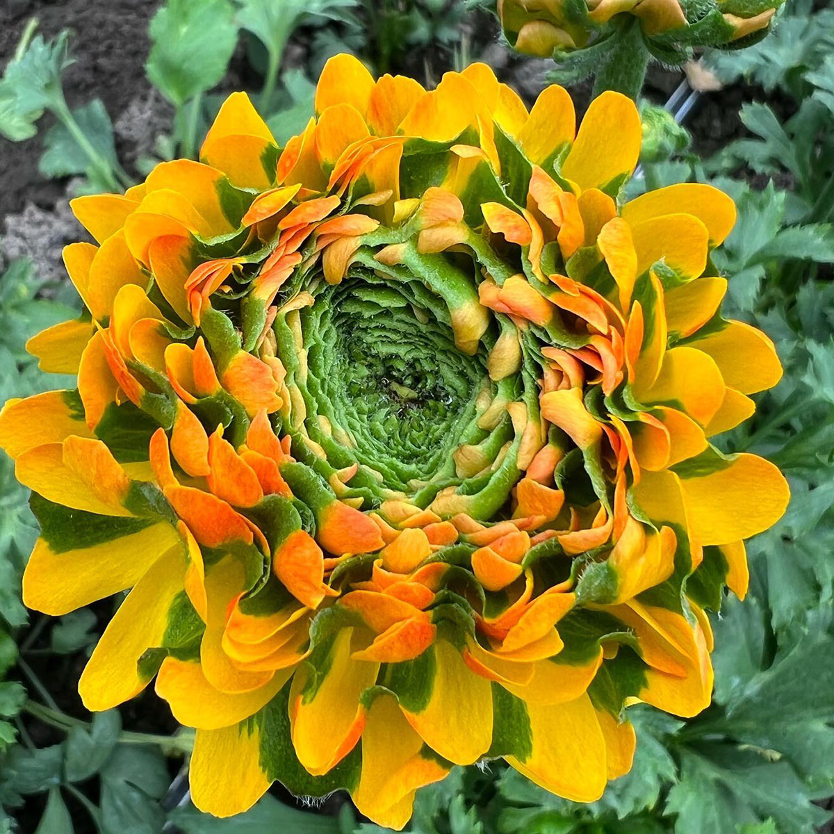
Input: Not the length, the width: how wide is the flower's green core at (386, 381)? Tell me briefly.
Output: That'd be about 0.022 meters.
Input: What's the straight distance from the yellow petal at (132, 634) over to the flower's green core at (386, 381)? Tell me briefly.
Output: It's about 0.035 meters.
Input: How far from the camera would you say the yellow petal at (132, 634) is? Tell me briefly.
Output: Maybe 0.136 meters.
